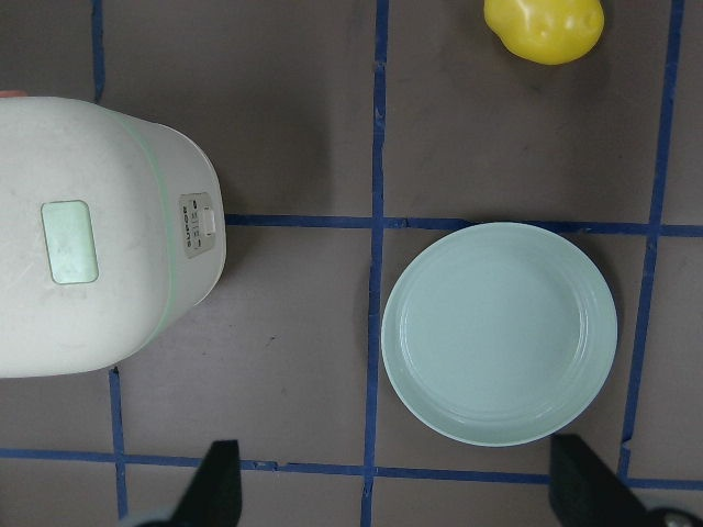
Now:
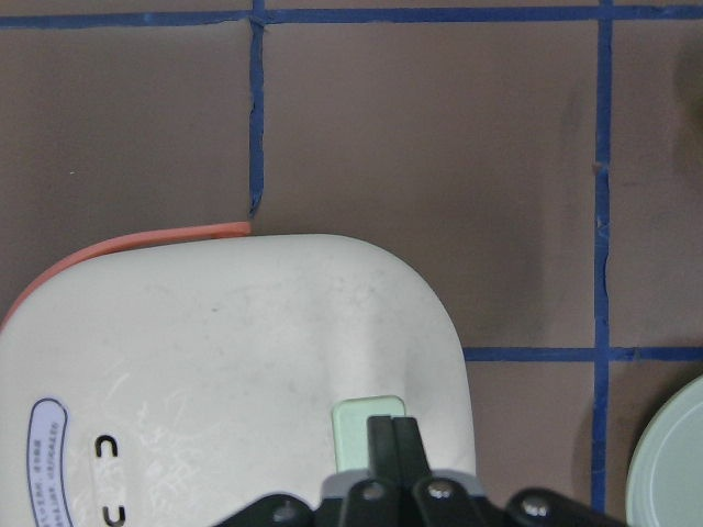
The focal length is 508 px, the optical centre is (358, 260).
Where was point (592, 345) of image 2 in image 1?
[370, 215]
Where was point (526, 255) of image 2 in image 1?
[317, 140]
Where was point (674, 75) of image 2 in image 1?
out of view
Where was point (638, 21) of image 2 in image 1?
out of view
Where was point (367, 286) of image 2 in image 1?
[62, 126]
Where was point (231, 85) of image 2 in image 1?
out of view
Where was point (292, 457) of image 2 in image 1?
[17, 238]
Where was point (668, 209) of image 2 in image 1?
[434, 103]
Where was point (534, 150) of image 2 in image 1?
[323, 50]
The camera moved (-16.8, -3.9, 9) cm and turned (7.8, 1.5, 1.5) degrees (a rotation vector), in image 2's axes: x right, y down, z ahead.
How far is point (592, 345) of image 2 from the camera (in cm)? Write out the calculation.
In image 1: (370, 215)
Lens distortion: small
With the camera's turn undone = (370, 215) rotated by (-7.8, -1.5, -1.5) degrees = (356, 284)
Disparity in x = 356 - 592 = -236 px
Pixels from centre = 356 - 358 = -2 px
Depth = (focal length · move right - pixels from centre · move ahead) / disparity = (508 · (-16.8) - (-2) · 9) / (-236) = (-8534.4 - (-18)) / (-236) = -8516.4 / (-236) = 36.1 cm
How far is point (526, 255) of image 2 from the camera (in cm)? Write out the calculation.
In image 1: (317, 140)
Lens distortion: small
With the camera's turn undone = (317, 140) rotated by (-7.8, -1.5, -1.5) degrees = (302, 212)
Disparity in x = 302 - 526 = -224 px
Pixels from centre = 302 - 358 = -56 px
Depth = (focal length · move right - pixels from centre · move ahead) / disparity = (508 · (-16.8) - (-56) · 9) / (-224) = (-8534.4 - (-504)) / (-224) = -8030.4 / (-224) = 35.9 cm
